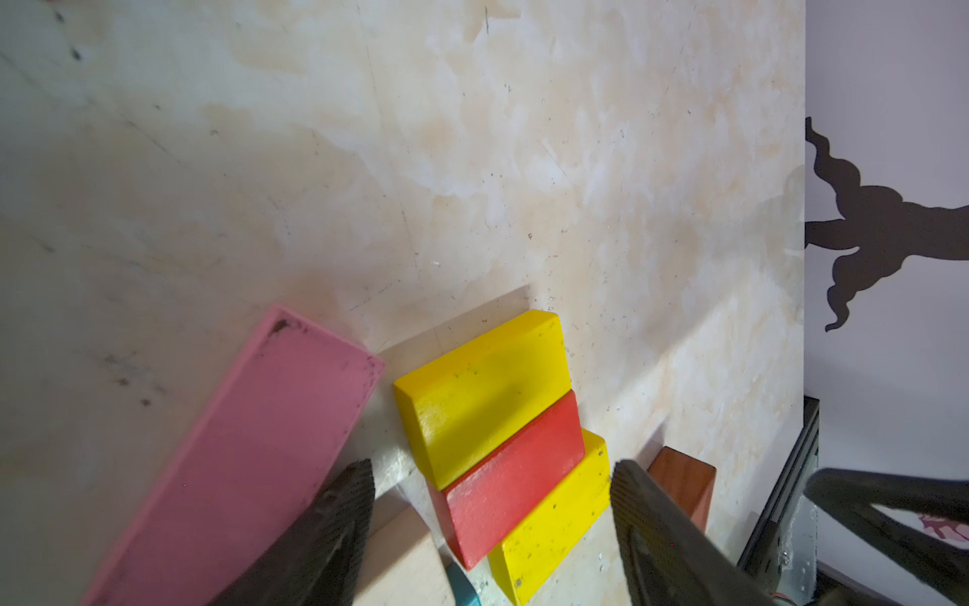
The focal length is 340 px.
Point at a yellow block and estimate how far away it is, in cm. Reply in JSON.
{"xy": [472, 396], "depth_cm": 10.1}
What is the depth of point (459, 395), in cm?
9.9
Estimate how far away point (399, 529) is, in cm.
9.8
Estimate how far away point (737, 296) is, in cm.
27.7
